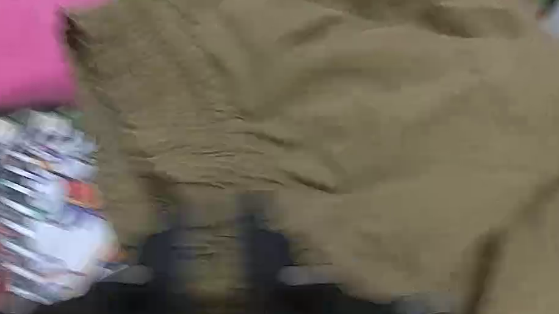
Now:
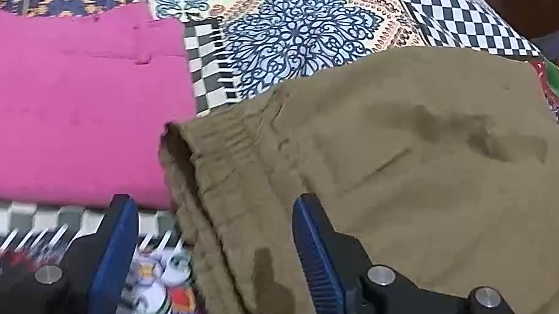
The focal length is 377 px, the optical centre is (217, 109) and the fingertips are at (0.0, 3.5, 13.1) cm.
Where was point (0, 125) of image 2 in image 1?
out of view
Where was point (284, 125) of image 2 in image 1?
[190, 8]
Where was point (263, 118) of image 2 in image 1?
[167, 3]
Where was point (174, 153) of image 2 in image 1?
[74, 45]
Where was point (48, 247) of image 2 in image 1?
out of view
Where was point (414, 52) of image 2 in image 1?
out of view
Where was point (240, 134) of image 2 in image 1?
[141, 19]
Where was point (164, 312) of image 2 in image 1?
[68, 209]
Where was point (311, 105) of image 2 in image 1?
out of view
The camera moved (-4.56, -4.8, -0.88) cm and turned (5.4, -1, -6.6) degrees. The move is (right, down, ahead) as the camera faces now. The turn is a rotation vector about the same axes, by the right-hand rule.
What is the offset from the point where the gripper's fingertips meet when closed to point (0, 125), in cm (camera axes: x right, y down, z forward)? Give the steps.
Same point in image 1: out of view, so can't triangulate
Estimated depth ≈ 20.2 cm
Right of the camera ≈ -13.2 cm
Down from the camera ≈ 1.0 cm
From the fingertips = (right, down, depth) − fingertips = (-13.2, 1.0, 20.2) − (0.0, 3.5, 13.1) = (-13.2, -2.5, 7.1) cm
If I closed now, would that point be between the fingertips? no
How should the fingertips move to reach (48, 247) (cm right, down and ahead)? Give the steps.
Same point in image 1: out of view, so can't triangulate
Estimated depth ≈ 17.2 cm
Right of the camera ≈ -8.8 cm
Down from the camera ≈ 7.2 cm
From the fingertips = (right, down, depth) − fingertips = (-8.8, 7.2, 17.2) − (0.0, 3.5, 13.1) = (-8.8, 3.7, 4.1) cm
If I closed now, would that point be between the fingertips? no
